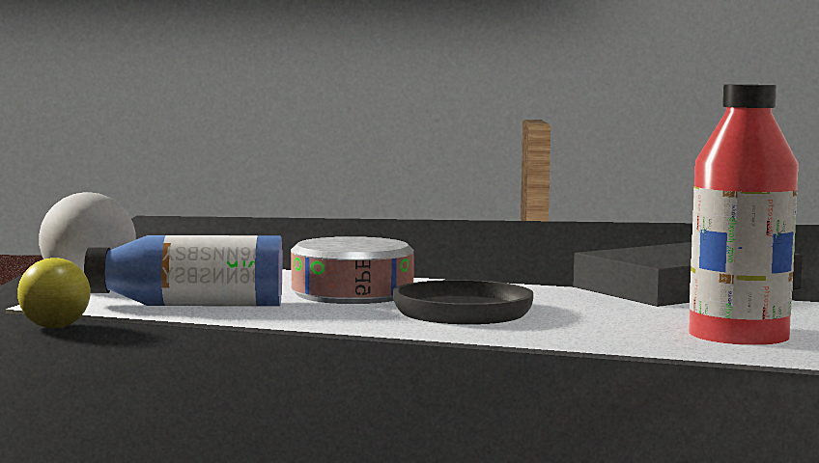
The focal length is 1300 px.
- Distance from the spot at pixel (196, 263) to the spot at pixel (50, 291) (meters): 0.099
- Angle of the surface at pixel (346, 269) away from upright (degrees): 0
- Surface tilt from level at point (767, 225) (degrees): 90
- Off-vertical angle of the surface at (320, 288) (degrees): 0
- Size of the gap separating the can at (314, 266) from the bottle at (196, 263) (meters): 0.010
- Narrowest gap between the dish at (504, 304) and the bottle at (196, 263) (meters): 0.074
